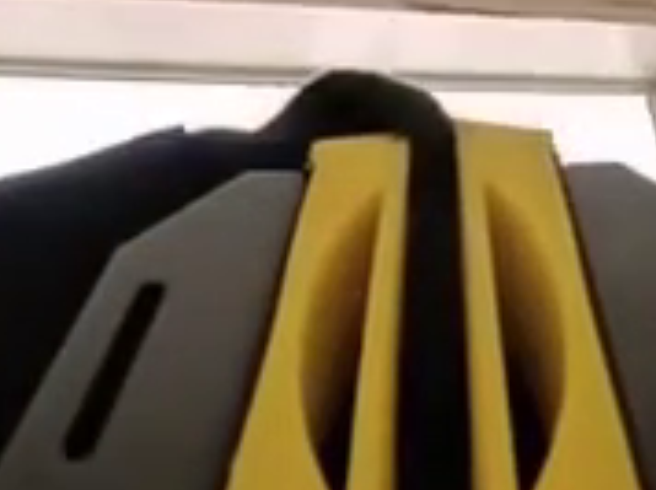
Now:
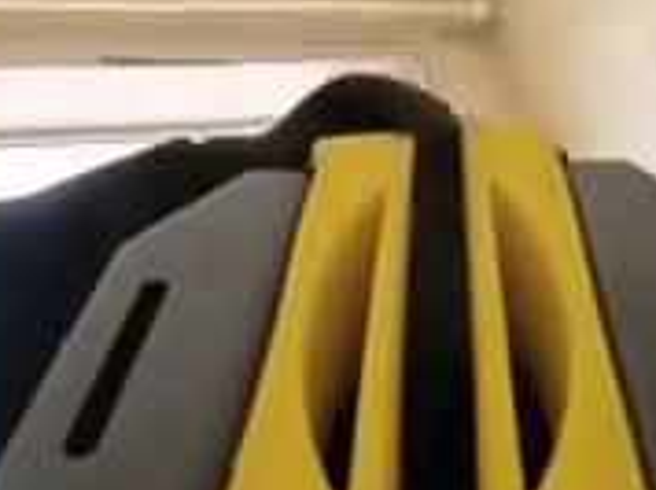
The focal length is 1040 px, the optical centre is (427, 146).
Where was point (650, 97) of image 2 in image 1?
out of view
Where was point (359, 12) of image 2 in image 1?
out of view
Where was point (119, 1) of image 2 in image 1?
out of view
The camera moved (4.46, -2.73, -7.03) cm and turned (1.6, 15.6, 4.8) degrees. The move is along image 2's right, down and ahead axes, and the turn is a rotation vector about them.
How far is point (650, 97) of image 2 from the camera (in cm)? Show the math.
Same point in image 1: out of view, so can't triangulate
Depth by eye: about 230.7 cm
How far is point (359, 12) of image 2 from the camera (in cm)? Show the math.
Same point in image 1: out of view, so can't triangulate
Depth by eye: about 257.8 cm
